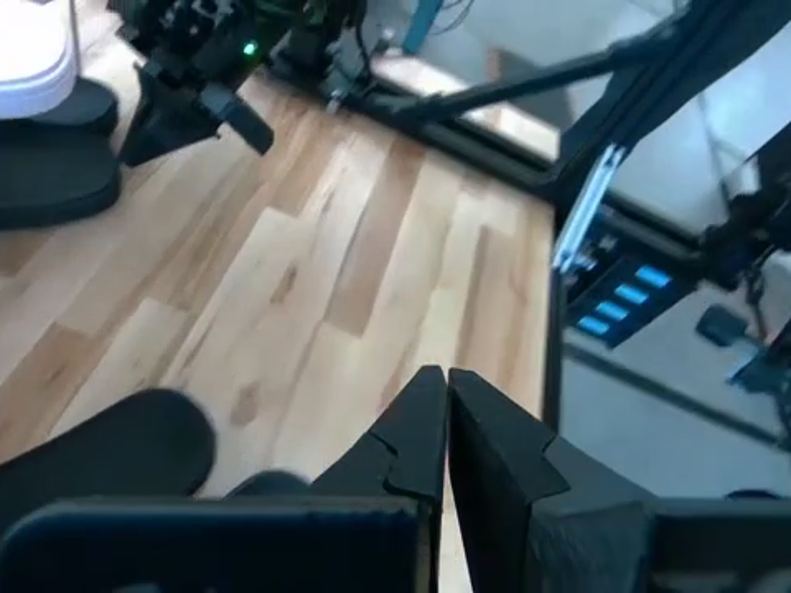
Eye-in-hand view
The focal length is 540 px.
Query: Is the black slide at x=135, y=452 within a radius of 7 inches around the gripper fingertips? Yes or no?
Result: no
